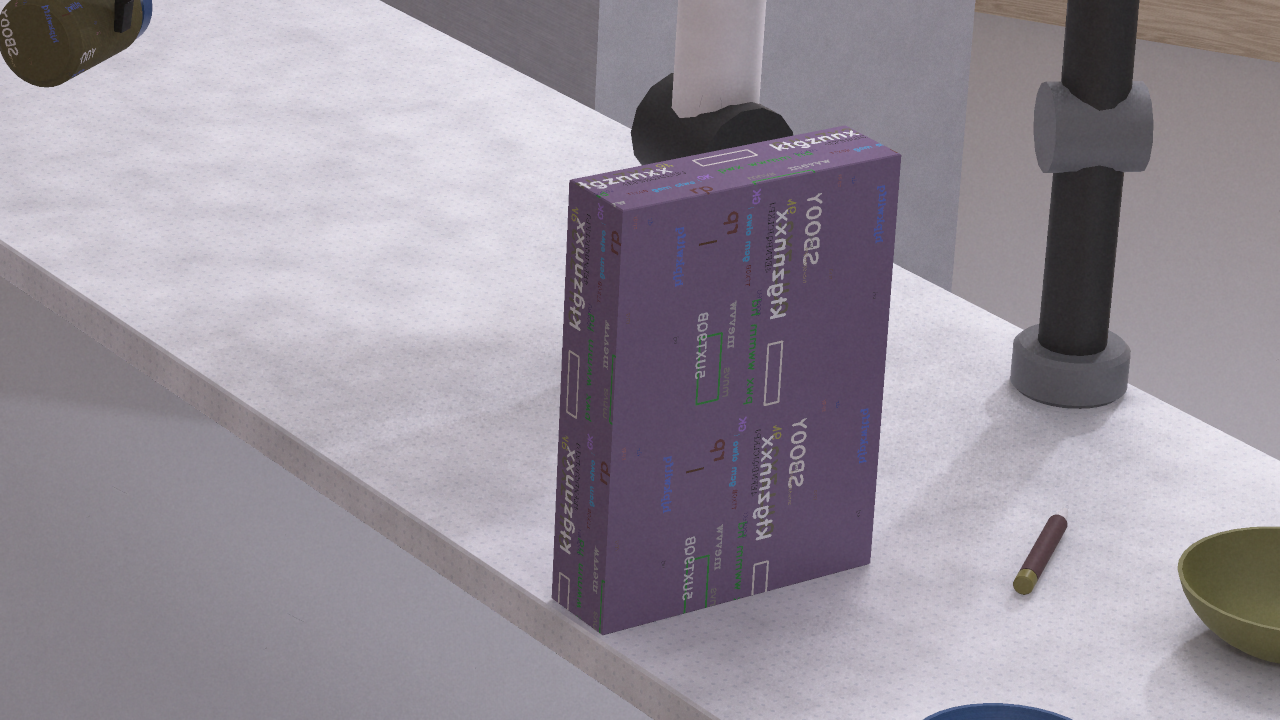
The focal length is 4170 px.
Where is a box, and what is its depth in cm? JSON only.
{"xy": [722, 374], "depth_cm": 258.3}
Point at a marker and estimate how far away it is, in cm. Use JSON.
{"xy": [1041, 552], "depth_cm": 271.4}
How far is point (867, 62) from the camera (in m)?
4.38
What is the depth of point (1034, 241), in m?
4.98
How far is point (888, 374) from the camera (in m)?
3.00
